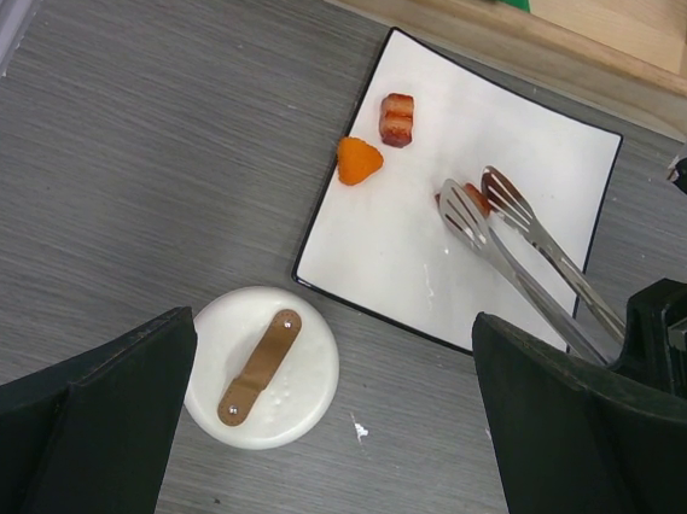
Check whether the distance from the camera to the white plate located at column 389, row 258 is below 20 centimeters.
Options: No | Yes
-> No
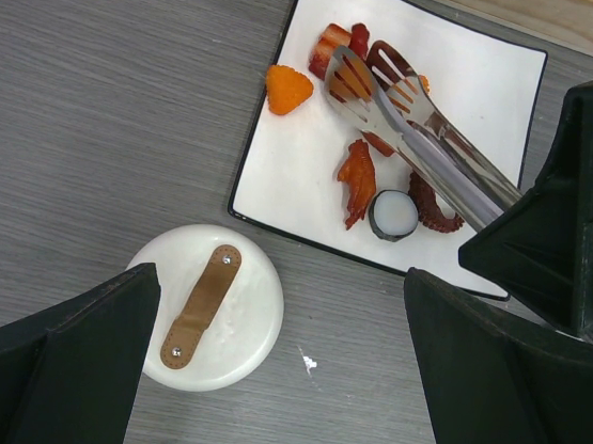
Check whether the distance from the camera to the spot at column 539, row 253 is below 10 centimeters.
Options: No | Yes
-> No
